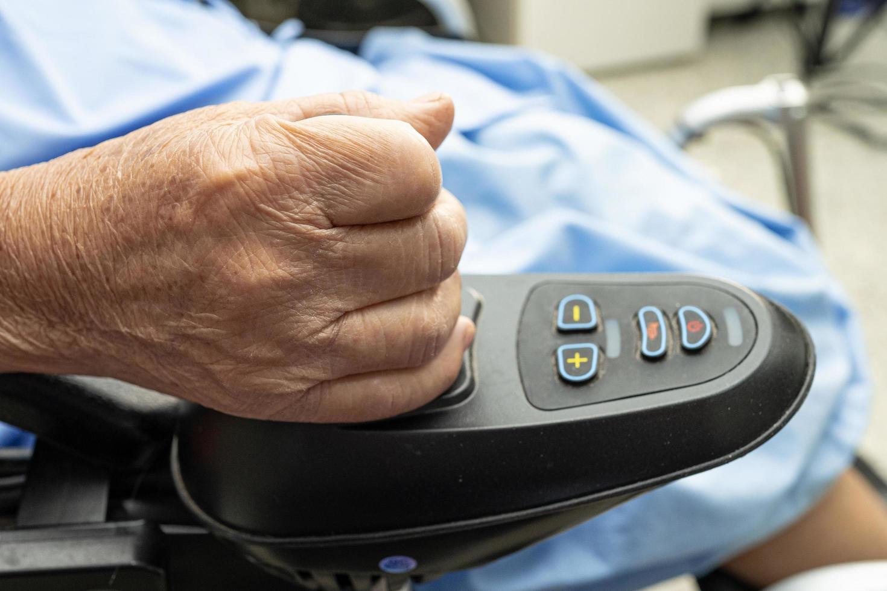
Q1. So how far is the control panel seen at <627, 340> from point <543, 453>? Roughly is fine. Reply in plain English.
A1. Straight-line distance, the control panel seen at <627, 340> to point <543, 453>: 5 cm.

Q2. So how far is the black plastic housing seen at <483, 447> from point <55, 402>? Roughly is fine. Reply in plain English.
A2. Straight-line distance, the black plastic housing seen at <483, 447> to point <55, 402>: 13 cm.

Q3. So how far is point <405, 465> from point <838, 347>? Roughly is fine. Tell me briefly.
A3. Straight-line distance, point <405, 465> to point <838, 347>: 22 cm.

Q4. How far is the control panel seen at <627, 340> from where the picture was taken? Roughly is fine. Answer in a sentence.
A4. The control panel seen at <627, 340> appears at a camera distance of 37 cm.

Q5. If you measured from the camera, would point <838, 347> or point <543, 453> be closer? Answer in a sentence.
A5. Comparing point <838, 347> with point <543, 453>, the nearer to the camera is point <543, 453>.

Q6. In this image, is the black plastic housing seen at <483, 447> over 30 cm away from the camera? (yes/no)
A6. Yes

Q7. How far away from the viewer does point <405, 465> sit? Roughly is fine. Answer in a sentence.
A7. The image puts point <405, 465> at a depth of 35 cm.

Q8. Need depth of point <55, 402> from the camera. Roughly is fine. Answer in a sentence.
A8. The camera sees point <55, 402> at a depth of 38 cm.

